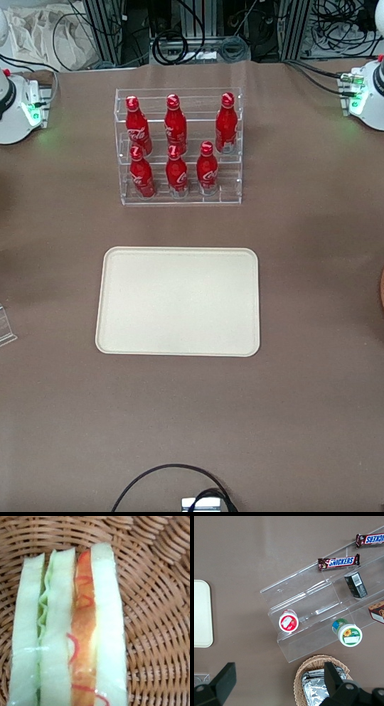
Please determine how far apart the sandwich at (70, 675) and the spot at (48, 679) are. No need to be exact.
1 cm
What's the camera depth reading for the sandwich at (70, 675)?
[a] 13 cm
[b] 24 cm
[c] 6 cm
a
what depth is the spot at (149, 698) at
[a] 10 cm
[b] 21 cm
b
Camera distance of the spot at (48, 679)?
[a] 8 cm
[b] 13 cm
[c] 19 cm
b
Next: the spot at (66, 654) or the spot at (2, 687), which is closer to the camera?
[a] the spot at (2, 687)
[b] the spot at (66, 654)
b
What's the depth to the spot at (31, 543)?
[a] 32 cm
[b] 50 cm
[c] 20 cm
c
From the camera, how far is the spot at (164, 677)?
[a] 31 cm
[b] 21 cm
b
